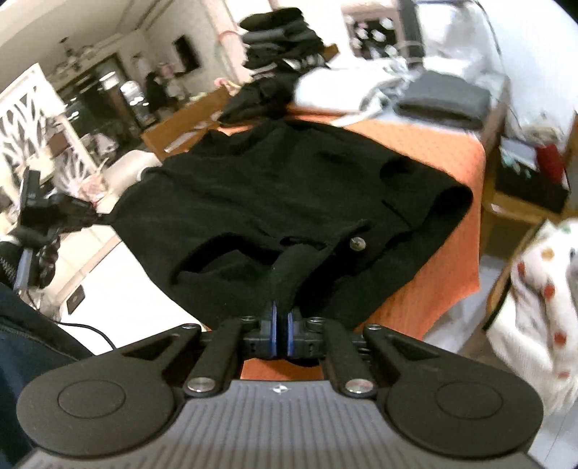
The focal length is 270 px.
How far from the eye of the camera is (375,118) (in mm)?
573

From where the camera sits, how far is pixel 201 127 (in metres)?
0.987

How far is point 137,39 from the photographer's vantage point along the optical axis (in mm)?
3392

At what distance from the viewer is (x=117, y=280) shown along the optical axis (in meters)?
1.791

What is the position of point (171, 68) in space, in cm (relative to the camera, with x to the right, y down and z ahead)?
(-197.1, -309.3, 375.0)

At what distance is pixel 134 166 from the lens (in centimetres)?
234.1

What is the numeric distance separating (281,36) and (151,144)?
0.578m

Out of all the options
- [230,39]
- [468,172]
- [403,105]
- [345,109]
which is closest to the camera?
[468,172]

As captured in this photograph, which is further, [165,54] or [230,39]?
[165,54]

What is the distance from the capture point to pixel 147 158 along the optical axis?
2.415m

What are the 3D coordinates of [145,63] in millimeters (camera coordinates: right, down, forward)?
(-2579, -3375, 3745)

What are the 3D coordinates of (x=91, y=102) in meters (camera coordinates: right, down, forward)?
(-3.345, -2.455, 3.374)

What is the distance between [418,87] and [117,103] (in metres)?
5.104

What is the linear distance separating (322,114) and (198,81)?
411.1 centimetres

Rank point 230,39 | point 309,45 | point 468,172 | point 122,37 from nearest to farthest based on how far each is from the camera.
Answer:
1. point 468,172
2. point 309,45
3. point 230,39
4. point 122,37

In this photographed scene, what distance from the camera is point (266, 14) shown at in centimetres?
62.3

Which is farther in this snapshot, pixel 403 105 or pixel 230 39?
pixel 230 39

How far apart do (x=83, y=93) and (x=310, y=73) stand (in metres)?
4.775

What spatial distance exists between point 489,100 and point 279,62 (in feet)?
2.101

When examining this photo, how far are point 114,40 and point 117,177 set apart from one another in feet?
11.128

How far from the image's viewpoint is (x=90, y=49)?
269.2 centimetres

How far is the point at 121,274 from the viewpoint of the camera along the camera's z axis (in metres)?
1.824
